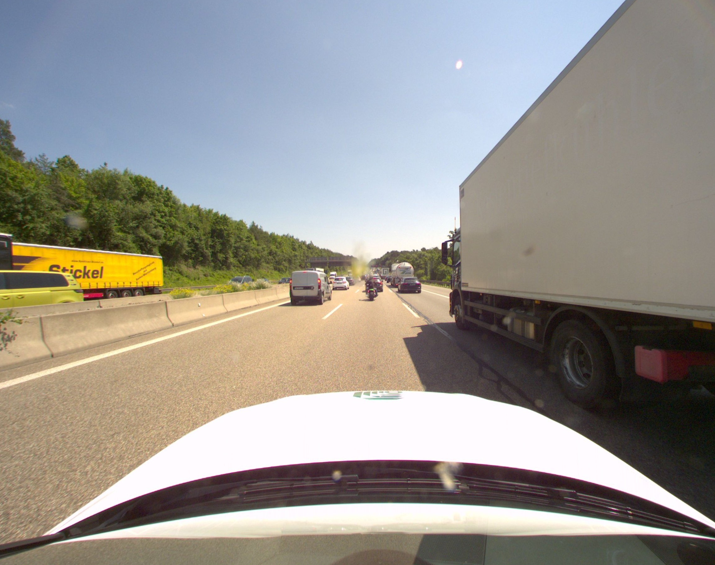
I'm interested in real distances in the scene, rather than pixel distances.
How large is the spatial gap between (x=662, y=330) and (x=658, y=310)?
1.51 feet

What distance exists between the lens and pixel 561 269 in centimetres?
354

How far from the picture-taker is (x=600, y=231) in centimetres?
290

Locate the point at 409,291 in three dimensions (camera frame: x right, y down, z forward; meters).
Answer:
(5.10, 0.91, 29.24)

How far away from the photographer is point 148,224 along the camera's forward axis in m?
47.9

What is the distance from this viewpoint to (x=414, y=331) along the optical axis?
8.36m

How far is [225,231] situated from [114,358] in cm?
7023

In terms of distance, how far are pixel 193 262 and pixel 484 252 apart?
6642 centimetres

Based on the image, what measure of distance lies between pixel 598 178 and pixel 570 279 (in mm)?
1107

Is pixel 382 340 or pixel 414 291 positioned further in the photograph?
pixel 414 291

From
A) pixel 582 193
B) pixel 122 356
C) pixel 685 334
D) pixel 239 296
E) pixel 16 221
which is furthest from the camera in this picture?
pixel 16 221

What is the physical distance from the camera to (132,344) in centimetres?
751

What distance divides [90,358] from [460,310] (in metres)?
8.31

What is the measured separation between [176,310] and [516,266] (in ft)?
33.8

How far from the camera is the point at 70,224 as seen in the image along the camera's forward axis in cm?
3777

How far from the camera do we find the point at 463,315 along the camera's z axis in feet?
26.7

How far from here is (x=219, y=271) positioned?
2771 inches

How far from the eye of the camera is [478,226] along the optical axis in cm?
650

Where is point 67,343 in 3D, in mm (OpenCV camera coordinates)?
(-6038, 1263, 6704)

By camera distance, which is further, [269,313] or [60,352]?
[269,313]

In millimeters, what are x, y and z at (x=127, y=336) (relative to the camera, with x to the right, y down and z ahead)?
(-5857, 1352, 8133)

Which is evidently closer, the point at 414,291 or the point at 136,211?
the point at 414,291

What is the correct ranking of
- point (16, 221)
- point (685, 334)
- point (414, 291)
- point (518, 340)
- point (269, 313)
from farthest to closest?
point (16, 221)
point (414, 291)
point (269, 313)
point (518, 340)
point (685, 334)
